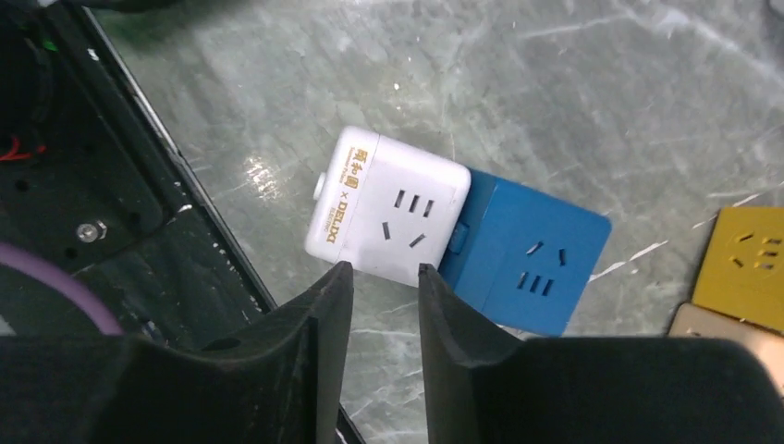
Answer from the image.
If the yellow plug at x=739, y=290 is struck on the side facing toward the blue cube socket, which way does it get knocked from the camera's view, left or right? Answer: Right
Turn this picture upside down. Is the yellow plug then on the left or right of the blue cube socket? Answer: Left
